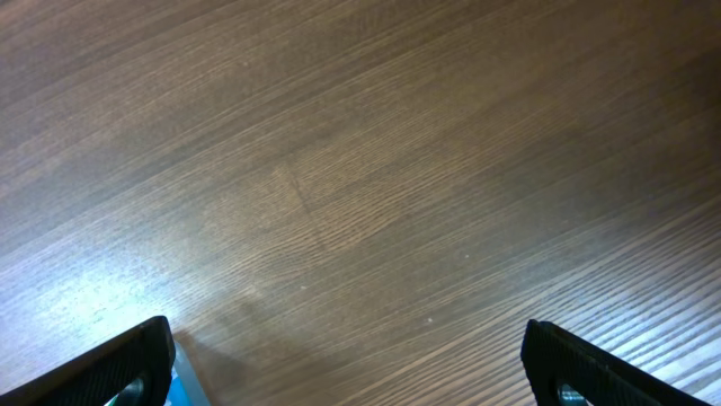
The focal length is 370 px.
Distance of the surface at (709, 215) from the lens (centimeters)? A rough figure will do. 33 centimeters
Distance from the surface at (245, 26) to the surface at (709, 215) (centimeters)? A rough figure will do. 47 centimeters
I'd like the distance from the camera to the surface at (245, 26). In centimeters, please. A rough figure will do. 36 centimeters
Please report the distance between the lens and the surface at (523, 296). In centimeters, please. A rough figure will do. 33 centimeters
